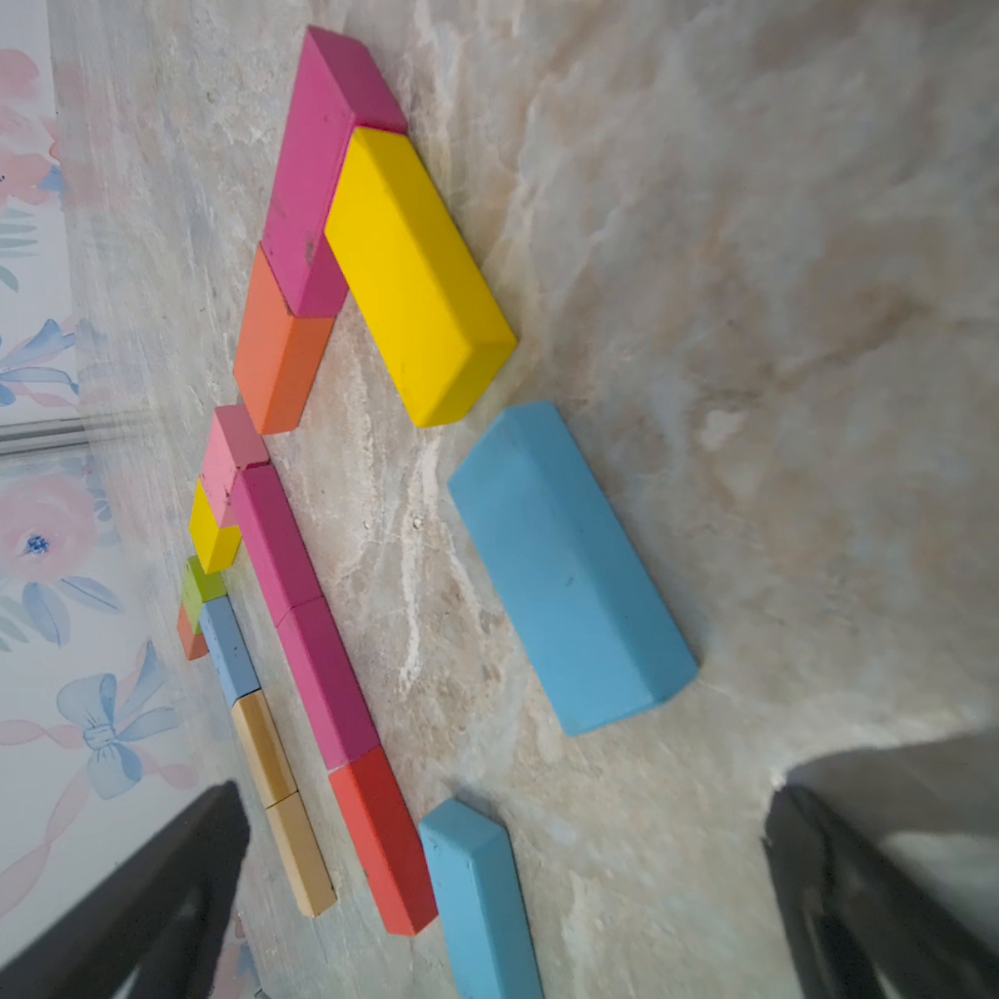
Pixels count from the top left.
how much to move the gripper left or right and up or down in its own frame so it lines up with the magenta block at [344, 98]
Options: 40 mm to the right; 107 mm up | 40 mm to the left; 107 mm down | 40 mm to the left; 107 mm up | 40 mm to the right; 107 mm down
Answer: 40 mm to the left; 107 mm up
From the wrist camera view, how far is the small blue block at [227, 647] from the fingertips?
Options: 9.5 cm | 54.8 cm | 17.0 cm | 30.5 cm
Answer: 30.5 cm
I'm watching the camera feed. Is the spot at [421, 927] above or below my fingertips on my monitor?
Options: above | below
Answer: below
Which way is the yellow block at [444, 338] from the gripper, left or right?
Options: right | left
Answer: left
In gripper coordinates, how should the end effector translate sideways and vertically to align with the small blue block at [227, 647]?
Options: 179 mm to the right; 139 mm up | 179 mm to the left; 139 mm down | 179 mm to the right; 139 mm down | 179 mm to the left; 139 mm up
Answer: 179 mm to the left; 139 mm down
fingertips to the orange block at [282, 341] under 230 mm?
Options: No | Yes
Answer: Yes
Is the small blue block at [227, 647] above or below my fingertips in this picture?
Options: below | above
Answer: above
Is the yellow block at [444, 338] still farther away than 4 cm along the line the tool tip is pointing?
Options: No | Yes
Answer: Yes
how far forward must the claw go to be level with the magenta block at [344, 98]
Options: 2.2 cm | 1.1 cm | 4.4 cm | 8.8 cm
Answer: 8.8 cm
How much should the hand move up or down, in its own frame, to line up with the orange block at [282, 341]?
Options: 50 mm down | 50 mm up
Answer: 50 mm up
